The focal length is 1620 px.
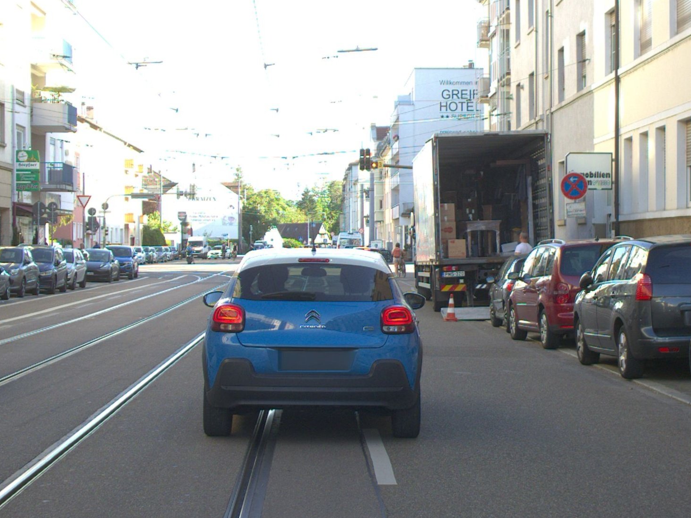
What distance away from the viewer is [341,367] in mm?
11769

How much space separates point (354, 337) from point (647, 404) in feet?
15.8

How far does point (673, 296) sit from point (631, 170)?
21996 mm

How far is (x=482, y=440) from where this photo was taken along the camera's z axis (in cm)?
1261

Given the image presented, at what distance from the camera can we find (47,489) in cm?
1000

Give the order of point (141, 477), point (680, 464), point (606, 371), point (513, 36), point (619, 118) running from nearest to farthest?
1. point (141, 477)
2. point (680, 464)
3. point (606, 371)
4. point (619, 118)
5. point (513, 36)

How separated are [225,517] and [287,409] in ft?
9.75

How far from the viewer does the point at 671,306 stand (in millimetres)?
17943

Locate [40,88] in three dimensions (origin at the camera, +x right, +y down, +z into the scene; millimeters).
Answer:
(-13397, -7474, 71438)

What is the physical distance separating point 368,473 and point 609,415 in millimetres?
4503

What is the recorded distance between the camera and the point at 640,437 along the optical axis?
13.0m

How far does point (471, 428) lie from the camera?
43.9 feet

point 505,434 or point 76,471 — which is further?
point 505,434

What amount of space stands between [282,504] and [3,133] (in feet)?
181

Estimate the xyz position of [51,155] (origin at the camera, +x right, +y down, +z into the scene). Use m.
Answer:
(-12.44, -4.35, 68.65)

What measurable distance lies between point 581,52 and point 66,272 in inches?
731

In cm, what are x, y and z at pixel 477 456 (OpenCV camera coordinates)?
(94, 141, 1165)

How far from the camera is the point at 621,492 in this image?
10.00 metres

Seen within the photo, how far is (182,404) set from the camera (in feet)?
49.9

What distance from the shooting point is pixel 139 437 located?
12603 mm

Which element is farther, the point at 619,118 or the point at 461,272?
the point at 619,118

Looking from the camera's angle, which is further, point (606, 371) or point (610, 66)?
point (610, 66)

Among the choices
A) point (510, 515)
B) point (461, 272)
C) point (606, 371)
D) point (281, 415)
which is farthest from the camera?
point (461, 272)
